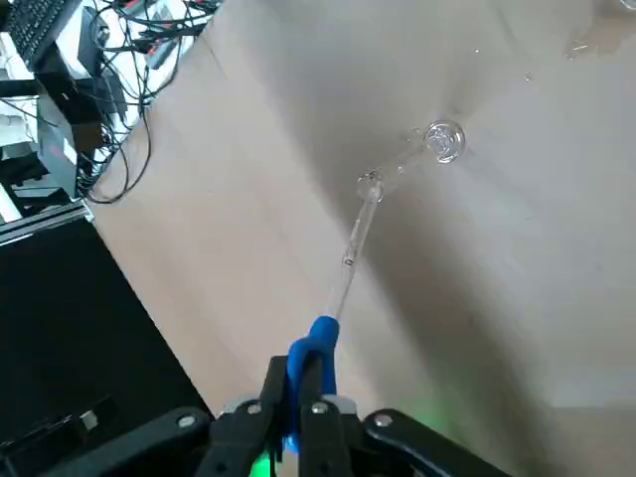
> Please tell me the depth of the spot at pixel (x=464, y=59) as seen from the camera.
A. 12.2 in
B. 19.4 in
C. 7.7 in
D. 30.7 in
B. 19.4 in
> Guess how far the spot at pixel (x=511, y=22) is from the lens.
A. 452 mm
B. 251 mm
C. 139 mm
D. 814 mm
A. 452 mm
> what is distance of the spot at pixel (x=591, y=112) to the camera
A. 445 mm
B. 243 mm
A. 445 mm
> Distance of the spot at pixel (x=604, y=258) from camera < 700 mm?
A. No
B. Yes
B. Yes
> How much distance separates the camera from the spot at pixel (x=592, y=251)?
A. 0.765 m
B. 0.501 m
B. 0.501 m
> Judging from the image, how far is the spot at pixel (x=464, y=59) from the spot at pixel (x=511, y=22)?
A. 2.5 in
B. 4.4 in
A. 2.5 in
